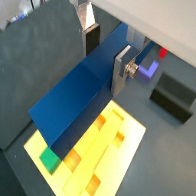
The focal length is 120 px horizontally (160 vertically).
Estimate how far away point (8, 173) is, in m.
0.32
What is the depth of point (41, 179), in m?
0.33
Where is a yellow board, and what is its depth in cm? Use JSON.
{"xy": [132, 128], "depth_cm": 32.5}
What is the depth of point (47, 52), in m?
0.42
